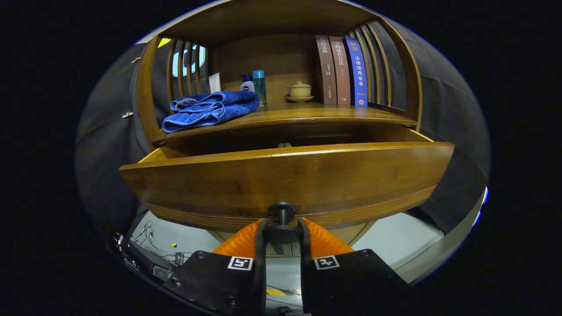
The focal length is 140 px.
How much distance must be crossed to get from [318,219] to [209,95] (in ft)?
0.979

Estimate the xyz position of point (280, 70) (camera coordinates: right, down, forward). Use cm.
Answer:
(-1.4, -38.3, 40.8)

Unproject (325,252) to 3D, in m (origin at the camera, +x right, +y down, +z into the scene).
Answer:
(0.026, 0.066, 0.074)

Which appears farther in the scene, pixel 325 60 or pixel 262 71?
pixel 262 71

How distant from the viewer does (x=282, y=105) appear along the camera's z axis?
35.3 cm

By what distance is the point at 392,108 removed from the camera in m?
0.242

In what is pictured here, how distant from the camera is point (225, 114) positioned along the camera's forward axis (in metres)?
0.206

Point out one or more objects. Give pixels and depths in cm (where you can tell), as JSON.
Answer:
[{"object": "tabletop", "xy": [307, 115], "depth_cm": 21.2}, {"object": "drawer knob", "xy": [282, 210]}]

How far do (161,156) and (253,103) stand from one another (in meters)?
0.248

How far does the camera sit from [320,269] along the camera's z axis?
52 millimetres

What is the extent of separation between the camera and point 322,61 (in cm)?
26.8

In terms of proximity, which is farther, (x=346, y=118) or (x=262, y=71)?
(x=262, y=71)

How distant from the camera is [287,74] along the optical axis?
1.371 ft

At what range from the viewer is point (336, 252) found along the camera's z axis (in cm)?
7.2

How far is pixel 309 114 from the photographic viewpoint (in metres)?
0.214

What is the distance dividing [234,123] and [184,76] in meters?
0.301

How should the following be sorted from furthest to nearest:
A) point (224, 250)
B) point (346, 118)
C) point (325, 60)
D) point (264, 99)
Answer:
1. point (264, 99)
2. point (325, 60)
3. point (346, 118)
4. point (224, 250)

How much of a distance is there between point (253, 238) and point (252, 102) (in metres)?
0.325
